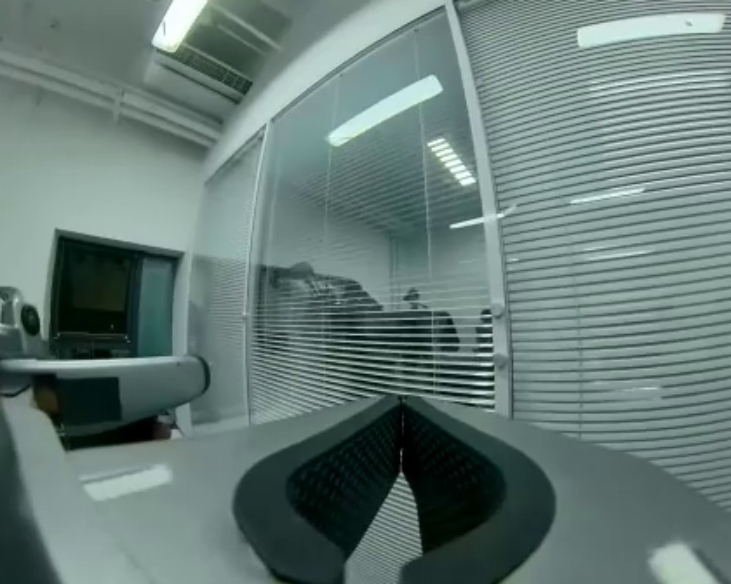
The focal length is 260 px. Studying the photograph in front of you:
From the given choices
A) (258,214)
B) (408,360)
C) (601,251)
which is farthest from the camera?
(258,214)

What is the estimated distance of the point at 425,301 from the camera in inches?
25.09

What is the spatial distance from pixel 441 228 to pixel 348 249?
315 mm

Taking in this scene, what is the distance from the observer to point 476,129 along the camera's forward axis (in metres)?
0.54

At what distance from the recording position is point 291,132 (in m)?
1.16

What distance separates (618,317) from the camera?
34.7 centimetres

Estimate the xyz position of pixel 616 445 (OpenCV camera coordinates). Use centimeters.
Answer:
(45.8, 30.6, 32.1)

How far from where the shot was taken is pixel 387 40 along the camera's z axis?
31.32 inches

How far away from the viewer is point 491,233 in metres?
0.51

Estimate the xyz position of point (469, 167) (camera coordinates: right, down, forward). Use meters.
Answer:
(0.250, -0.310, 0.573)

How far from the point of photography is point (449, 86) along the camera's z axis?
0.61 m

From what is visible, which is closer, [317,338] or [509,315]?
[509,315]

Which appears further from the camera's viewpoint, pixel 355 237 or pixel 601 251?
pixel 355 237

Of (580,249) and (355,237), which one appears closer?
(580,249)

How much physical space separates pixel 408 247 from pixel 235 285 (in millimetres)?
1032

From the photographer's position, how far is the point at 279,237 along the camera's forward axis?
110.5 cm

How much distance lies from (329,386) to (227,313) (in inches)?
33.73

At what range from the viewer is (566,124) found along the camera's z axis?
409 mm

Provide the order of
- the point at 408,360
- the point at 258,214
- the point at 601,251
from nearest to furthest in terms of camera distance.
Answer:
the point at 601,251 < the point at 408,360 < the point at 258,214

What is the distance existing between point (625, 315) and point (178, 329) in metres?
2.75

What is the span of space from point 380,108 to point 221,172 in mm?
1485

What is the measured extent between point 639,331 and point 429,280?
1.537 ft

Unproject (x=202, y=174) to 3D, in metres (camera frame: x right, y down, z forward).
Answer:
(-1.512, -1.034, 2.130)
